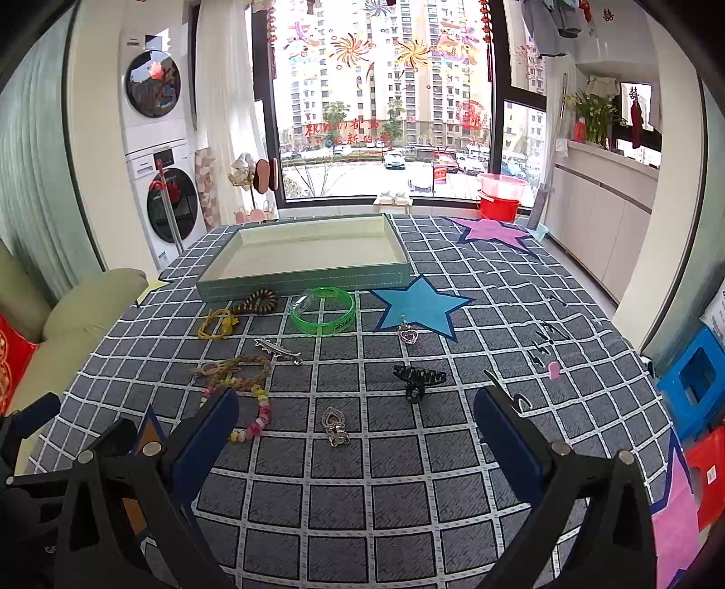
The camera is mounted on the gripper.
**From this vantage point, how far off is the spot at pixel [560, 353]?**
~0.245 m

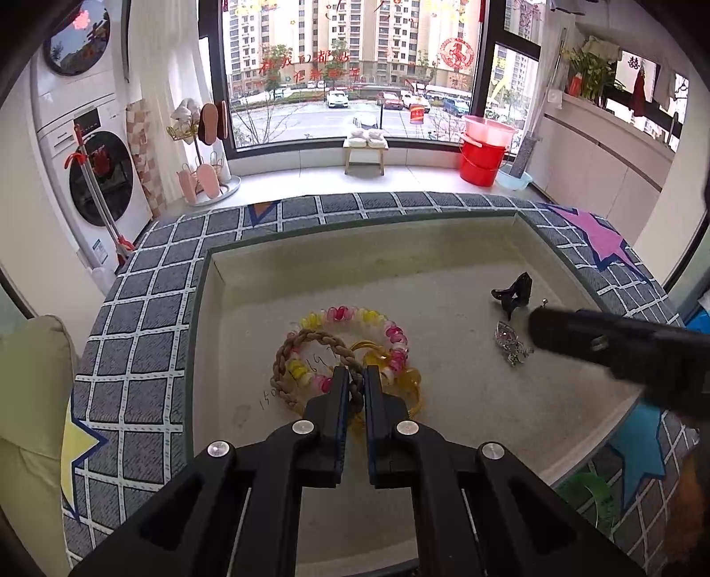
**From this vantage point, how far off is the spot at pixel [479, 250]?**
~0.233 m

